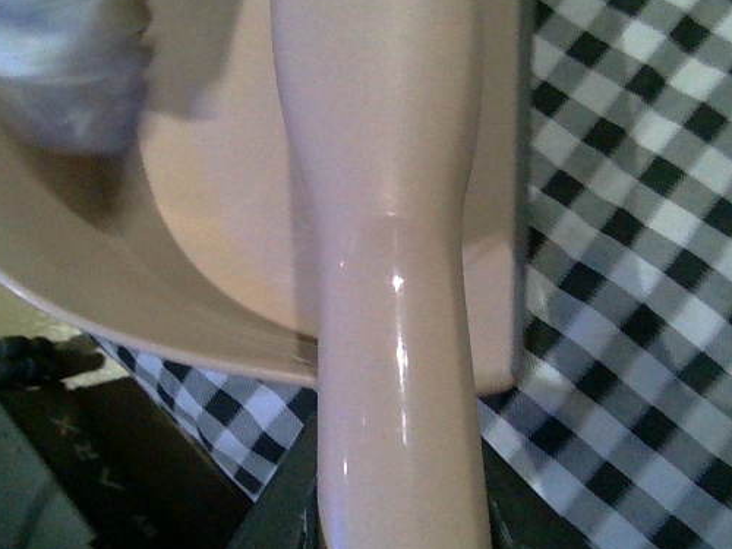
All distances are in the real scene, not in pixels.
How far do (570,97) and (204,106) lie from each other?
0.119m

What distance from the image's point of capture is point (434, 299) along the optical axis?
84 millimetres

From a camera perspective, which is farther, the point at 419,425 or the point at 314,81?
the point at 314,81

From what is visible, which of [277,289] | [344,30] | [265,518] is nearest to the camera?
[265,518]

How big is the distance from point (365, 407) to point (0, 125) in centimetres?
16.3

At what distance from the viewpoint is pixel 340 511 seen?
0.073 metres

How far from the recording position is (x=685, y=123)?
187 millimetres

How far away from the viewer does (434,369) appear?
0.080 metres

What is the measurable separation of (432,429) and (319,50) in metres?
0.064

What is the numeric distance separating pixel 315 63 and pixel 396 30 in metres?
0.014

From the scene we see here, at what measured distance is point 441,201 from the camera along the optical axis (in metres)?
0.091

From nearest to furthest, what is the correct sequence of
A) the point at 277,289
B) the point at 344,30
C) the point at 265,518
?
the point at 265,518 → the point at 344,30 → the point at 277,289

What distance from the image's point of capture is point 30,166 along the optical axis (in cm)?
18.0

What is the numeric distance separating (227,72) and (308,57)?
4.12 inches

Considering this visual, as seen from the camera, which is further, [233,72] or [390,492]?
[233,72]

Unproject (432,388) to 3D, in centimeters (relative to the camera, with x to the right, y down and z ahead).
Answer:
(0.9, 1.5, 7.9)

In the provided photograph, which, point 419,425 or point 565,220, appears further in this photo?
point 565,220

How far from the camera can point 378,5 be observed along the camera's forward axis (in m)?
0.097

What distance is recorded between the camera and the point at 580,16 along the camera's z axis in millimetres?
197

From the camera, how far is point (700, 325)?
174 millimetres

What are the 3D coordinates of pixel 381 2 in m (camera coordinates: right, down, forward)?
(0.002, -0.044, 0.097)

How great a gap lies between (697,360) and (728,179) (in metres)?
0.056

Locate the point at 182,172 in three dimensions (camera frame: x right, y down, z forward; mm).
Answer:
(-61, -34, 191)
